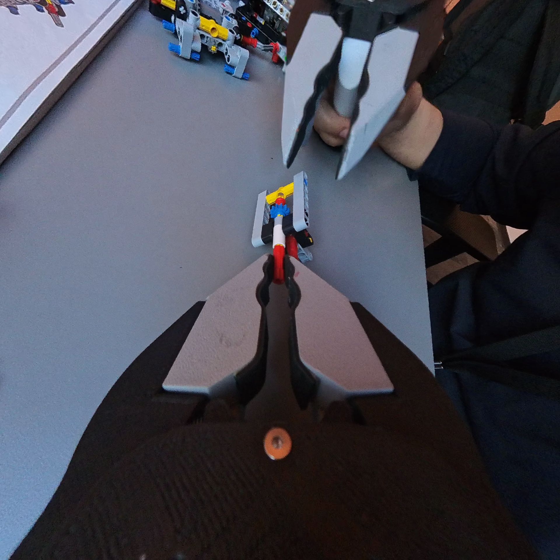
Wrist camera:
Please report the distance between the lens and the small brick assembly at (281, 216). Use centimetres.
15.3 cm
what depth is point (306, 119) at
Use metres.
0.147 m
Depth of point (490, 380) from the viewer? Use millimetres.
213 mm
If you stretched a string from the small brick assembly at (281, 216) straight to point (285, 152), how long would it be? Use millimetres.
39 mm
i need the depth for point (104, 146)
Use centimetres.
14.6 cm
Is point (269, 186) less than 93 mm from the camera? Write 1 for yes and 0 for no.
0
